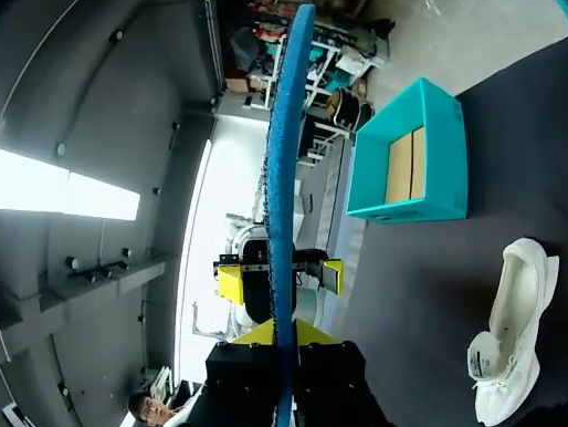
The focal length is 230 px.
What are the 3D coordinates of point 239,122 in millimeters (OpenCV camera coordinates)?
(-1015, -2095, 4967)

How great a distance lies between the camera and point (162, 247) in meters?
4.550

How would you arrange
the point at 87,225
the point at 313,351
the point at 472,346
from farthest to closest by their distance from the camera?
the point at 87,225 → the point at 472,346 → the point at 313,351

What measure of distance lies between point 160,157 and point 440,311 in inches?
197.77

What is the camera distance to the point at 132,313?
371.7 centimetres

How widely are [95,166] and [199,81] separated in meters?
2.692

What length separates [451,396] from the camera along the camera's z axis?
0.252m

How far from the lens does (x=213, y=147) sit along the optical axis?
16.065ft

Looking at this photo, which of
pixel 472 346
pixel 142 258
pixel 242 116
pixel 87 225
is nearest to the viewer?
pixel 472 346

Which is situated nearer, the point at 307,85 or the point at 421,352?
the point at 421,352

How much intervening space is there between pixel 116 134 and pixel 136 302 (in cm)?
340.7

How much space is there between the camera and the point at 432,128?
37.4cm

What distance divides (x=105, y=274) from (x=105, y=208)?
62.14 inches

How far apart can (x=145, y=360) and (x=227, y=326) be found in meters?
4.604

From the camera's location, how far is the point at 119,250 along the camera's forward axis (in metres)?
3.185

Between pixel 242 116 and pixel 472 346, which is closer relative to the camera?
pixel 472 346

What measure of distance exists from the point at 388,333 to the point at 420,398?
0.755 feet

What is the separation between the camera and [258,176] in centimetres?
492.5

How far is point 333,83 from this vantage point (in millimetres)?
3385

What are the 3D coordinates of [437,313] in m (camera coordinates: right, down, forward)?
(0.337, 0.211, 0.394)

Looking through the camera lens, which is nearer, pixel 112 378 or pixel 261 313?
pixel 261 313

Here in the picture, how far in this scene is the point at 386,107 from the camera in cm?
55.3

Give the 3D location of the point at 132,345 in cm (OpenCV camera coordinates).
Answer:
(-329.7, 273.1, 359.0)
